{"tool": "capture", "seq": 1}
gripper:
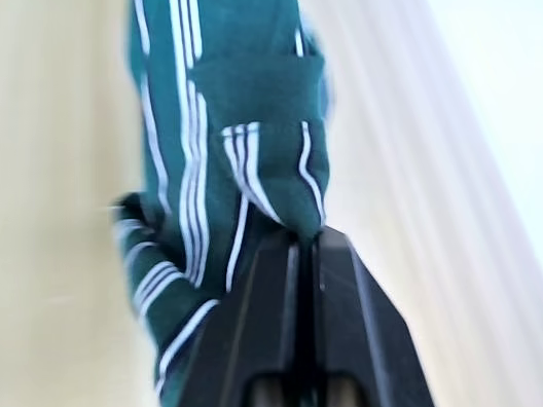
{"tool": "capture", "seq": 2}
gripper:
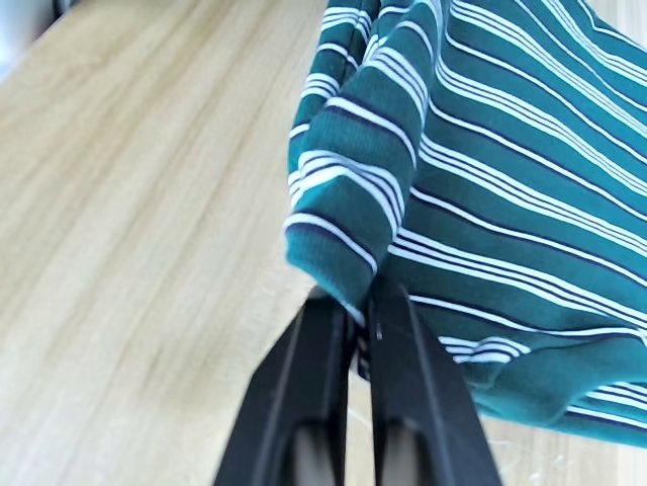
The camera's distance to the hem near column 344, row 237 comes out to 3.0 inches.
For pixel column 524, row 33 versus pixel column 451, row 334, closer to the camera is pixel column 451, row 334.
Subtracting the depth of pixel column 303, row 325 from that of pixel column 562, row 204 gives 2.8 inches.
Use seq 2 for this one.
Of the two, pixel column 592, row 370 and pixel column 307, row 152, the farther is pixel column 592, row 370.
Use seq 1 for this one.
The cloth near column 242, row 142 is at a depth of 3.8 inches.
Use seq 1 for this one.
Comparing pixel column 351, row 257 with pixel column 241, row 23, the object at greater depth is pixel column 241, row 23.
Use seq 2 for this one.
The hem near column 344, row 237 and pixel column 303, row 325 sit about 0.9 inches from each other.
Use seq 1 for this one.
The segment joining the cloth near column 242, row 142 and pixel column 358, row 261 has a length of 2.0 inches.
